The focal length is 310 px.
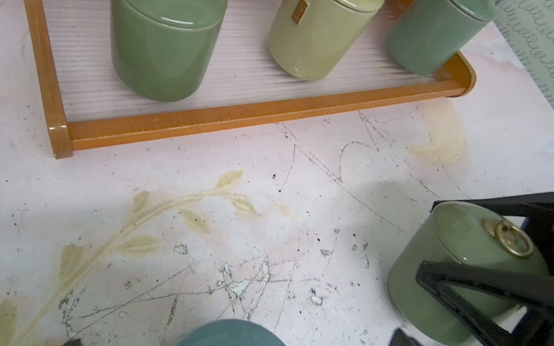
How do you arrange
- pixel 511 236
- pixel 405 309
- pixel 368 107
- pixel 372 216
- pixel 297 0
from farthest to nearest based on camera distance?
pixel 368 107 → pixel 372 216 → pixel 297 0 → pixel 405 309 → pixel 511 236

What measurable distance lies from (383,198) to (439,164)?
0.366 ft

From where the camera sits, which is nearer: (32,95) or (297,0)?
(32,95)

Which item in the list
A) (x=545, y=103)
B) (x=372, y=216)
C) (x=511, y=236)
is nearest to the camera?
(x=511, y=236)

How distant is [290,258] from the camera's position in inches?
10.08

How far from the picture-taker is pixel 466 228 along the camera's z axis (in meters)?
0.228

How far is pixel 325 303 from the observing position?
0.253 meters

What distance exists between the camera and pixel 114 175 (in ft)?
0.723

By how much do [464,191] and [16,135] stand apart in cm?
44.4

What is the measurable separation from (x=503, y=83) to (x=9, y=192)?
68.4cm

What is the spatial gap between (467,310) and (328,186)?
13.7cm

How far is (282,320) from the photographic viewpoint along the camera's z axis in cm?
23.1

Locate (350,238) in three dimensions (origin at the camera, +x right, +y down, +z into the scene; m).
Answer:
(0.064, 0.055, 0.292)

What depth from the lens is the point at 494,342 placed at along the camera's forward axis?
0.207 meters

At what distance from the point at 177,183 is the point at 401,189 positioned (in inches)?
9.24

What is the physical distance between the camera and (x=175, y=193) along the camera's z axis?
0.774 ft

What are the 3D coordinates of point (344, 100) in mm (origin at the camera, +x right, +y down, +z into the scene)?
(66, -69, 334)

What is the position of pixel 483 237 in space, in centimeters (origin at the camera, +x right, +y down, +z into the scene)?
(13.3, 4.0, 22.4)

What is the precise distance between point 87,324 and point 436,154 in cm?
39.4

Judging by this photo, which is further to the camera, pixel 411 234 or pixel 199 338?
pixel 411 234

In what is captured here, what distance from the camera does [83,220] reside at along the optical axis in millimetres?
199

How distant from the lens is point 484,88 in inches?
21.02

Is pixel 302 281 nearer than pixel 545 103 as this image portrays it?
Yes
